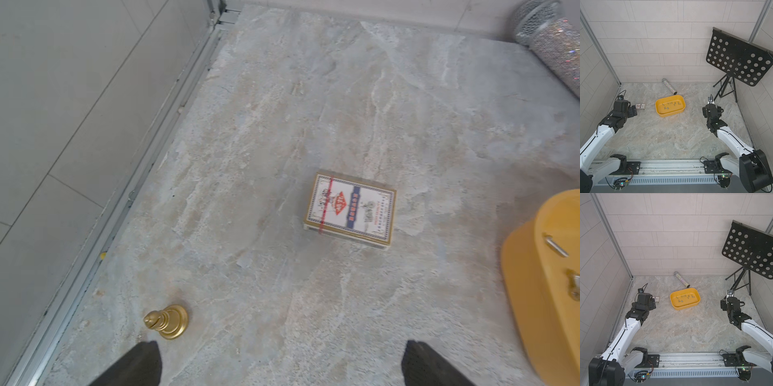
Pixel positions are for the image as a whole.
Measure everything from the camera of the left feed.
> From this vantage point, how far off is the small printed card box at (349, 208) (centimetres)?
27.5 centimetres
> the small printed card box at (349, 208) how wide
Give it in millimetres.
58 millimetres
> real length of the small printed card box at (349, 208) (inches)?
3.3 inches
